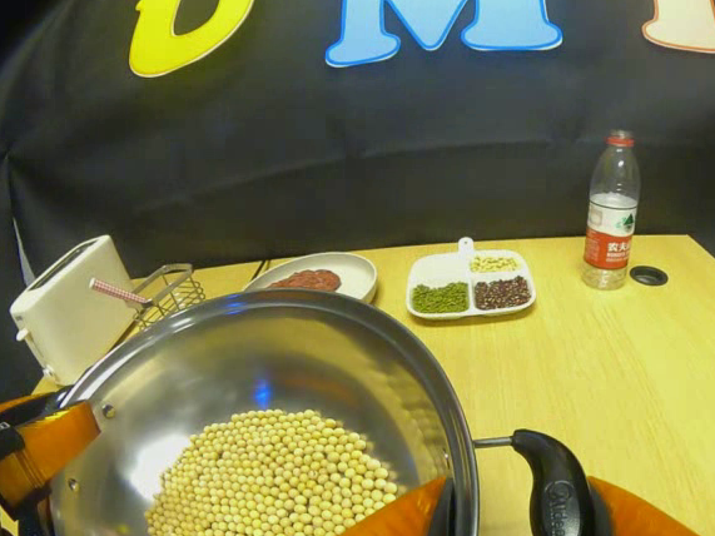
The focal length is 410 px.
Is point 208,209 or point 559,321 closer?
point 559,321

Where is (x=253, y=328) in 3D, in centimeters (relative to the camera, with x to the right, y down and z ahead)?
(-6.9, 4.1, 25.4)

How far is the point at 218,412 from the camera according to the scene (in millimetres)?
257

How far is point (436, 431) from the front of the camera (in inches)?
5.74

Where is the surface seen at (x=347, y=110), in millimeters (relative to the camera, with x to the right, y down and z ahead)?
(-35, -279, 599)

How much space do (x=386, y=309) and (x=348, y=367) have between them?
29.8 centimetres

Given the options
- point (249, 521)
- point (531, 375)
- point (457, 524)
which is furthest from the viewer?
point (531, 375)

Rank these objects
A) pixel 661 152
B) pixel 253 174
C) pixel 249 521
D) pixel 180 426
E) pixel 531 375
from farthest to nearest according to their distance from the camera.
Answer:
pixel 253 174 → pixel 661 152 → pixel 531 375 → pixel 180 426 → pixel 249 521

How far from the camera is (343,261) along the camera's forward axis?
2.050 ft

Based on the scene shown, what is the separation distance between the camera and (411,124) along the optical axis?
0.587 metres

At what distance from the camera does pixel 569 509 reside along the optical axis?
8.5 centimetres

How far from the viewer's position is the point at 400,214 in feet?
2.161

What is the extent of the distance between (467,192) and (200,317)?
1.571 ft

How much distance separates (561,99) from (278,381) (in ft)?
1.853

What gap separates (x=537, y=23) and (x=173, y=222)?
29.64 inches

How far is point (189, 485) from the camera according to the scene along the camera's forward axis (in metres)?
0.207

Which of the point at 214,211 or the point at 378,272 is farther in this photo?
the point at 214,211

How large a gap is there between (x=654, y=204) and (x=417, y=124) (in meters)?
0.416

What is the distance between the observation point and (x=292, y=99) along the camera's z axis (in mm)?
606

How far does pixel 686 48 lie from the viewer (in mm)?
384

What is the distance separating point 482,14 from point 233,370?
0.599 metres

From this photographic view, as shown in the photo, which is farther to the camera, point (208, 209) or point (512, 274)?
point (208, 209)

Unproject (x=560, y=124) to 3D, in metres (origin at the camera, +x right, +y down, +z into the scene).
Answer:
(0.283, -0.260, 0.521)
